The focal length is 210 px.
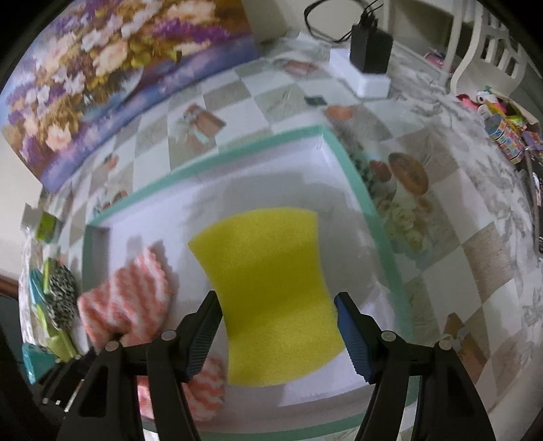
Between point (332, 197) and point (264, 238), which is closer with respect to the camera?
point (264, 238)

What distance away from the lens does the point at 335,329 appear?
4.02 inches

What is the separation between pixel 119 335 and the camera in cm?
13.8

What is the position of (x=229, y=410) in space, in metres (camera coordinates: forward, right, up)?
(0.129, -0.038, -0.145)

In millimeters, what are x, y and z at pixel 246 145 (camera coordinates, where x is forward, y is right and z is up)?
(166, -24, 81)

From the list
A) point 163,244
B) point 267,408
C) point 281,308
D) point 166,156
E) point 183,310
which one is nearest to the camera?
point 281,308

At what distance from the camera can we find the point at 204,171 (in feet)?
0.59

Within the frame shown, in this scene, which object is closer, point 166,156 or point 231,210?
point 231,210

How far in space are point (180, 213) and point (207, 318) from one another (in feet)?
0.44

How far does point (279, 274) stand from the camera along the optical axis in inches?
4.06

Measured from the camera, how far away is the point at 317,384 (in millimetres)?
128

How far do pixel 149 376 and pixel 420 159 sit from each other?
265mm

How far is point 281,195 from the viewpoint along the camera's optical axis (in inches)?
6.93

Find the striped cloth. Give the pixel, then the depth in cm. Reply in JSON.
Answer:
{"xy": [129, 302], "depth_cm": 13.9}

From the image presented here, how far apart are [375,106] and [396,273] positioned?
0.695 ft

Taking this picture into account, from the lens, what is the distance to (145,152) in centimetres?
23.4

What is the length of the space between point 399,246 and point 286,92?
0.23 meters

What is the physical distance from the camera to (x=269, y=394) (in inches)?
5.12
